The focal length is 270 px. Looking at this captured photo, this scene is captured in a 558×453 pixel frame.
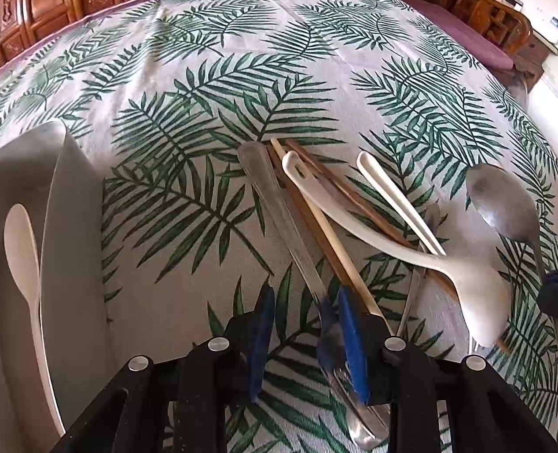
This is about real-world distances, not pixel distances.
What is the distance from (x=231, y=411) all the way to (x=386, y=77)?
0.292 m

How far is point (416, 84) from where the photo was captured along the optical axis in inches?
8.82

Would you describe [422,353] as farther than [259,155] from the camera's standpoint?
No

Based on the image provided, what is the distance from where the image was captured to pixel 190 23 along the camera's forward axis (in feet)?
0.850

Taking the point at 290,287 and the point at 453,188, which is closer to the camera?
the point at 290,287

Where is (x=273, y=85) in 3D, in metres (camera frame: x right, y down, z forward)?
(-0.006, -0.114, 0.200)

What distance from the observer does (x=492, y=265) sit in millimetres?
143

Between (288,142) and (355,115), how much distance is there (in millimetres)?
62

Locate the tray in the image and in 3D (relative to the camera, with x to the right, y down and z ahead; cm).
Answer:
[74, 208], at (-10.4, -0.9, 10.8)

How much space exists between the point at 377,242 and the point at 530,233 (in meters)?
0.085

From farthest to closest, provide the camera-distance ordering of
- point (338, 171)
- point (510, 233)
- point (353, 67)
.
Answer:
point (353, 67) → point (338, 171) → point (510, 233)

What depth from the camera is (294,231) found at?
0.147 m

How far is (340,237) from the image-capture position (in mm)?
146

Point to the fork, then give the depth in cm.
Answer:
[281,229], 14.6 cm

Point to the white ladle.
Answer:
[478,294]

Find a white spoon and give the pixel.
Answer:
[21, 252]

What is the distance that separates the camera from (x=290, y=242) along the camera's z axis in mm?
143

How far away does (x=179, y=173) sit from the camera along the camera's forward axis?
15.9 cm

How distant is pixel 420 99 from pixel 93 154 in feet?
0.940

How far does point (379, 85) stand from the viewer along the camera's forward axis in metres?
0.215

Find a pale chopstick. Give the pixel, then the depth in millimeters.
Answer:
(330, 234), 142 millimeters

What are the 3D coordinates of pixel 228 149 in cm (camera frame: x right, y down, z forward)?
(-3.3, -4.9, 16.8)
